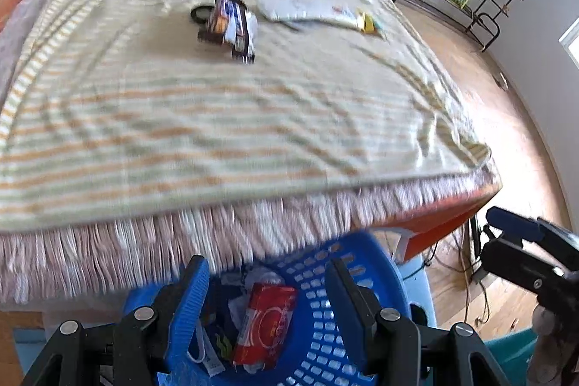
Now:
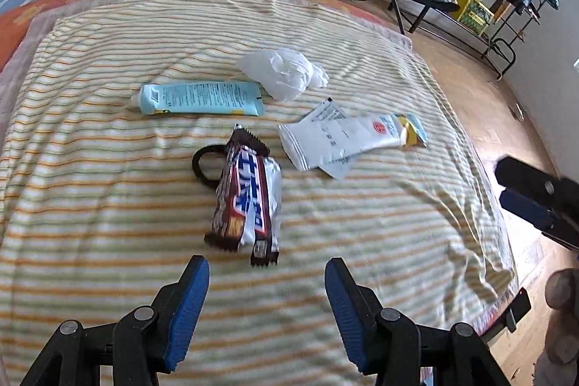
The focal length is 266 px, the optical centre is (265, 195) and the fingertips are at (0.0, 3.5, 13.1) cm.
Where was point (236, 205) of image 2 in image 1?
[222, 14]
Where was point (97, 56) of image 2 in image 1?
out of view
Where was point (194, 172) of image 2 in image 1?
[191, 17]
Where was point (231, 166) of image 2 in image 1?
[219, 3]
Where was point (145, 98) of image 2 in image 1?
out of view
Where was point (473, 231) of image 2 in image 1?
[438, 100]
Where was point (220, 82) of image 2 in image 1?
out of view
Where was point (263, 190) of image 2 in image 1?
[242, 17]
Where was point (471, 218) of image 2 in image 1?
[435, 92]
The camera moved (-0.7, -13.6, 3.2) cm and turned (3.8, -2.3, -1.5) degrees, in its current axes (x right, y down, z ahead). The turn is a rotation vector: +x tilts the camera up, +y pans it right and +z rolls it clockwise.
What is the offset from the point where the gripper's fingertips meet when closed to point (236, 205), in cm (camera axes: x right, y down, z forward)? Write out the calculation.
In image 1: (222, 14)
Lens distortion: too large to triangulate
Estimated depth ≈ 14.8 cm
Right of the camera = (x - centre x) · depth / focal length = (236 - 265) · 14.8 / 266 = -1.6 cm
Down from the camera = (y - centre y) · depth / focal length = (205 - 195) · 14.8 / 266 = 0.6 cm
From the fingertips = (right, down, depth) - fingertips = (-1.6, 0.6, 14.8) - (0.0, 3.5, 13.1) = (-1.6, -2.9, 1.7) cm
Between the fingers? no
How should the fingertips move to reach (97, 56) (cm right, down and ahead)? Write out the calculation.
In image 1: out of view, so can't triangulate
Estimated depth ≈ 20.0 cm
Right of the camera ≈ -16.8 cm
Down from the camera ≈ -13.9 cm
From the fingertips = (right, down, depth) - fingertips = (-16.8, -13.9, 20.0) - (0.0, 3.5, 13.1) = (-16.8, -17.4, 6.9) cm
Between the fingers? no
